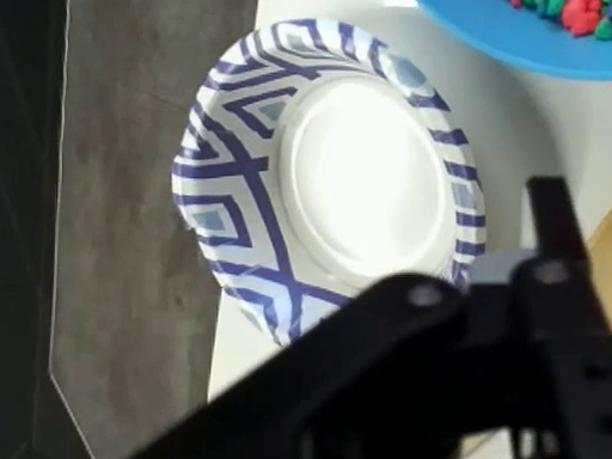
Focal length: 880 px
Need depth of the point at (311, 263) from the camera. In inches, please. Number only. 16.4
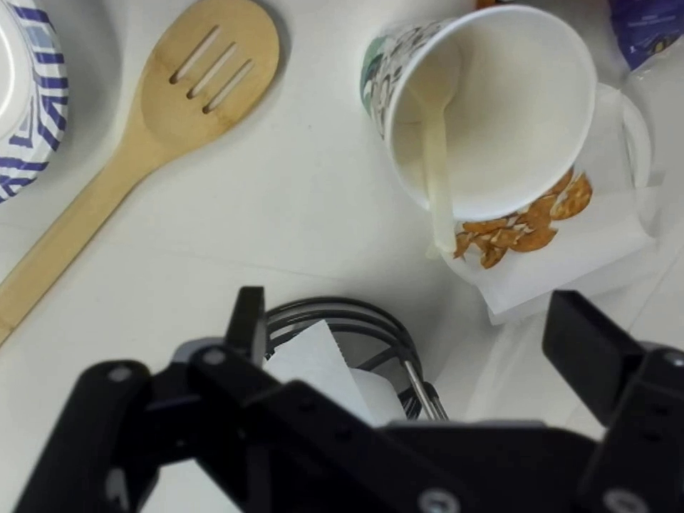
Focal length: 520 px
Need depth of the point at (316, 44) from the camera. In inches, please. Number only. 11.5
